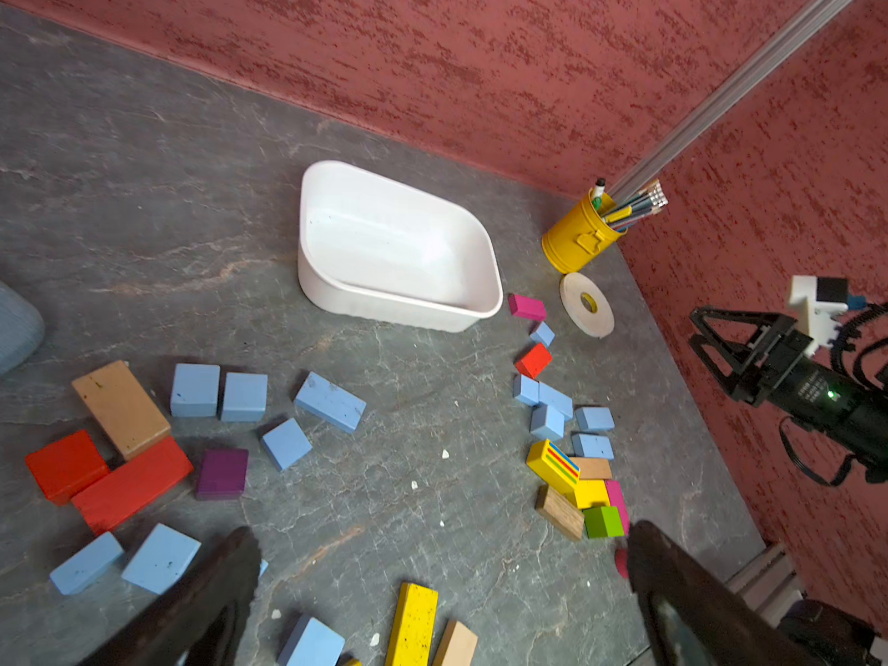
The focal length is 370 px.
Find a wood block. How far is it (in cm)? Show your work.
Position in the image: (131, 419)
Edge pixels: (96, 370), (149, 445)
Apparent size = sqrt((149 - 96)^2 + (445 - 370)^2) = 92 px
Real size: about 6.2 cm
Depth = focal length * real size / apparent size = 370 * 6.2 / 92 = 24.9 cm
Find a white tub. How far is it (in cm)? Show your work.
Position in the image: (398, 257)
Edge pixels: (388, 321), (411, 187)
Apparent size = sqrt((411 - 388)^2 + (321 - 187)^2) = 136 px
Real size: about 16.7 cm
Depth = focal length * real size / apparent size = 370 * 16.7 / 136 = 45.4 cm
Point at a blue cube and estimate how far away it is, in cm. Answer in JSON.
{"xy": [246, 387], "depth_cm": 30.2}
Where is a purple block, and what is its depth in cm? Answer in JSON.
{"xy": [223, 470], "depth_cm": 26.9}
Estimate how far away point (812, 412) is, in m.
0.38
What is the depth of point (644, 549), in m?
0.09
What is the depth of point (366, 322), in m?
0.42
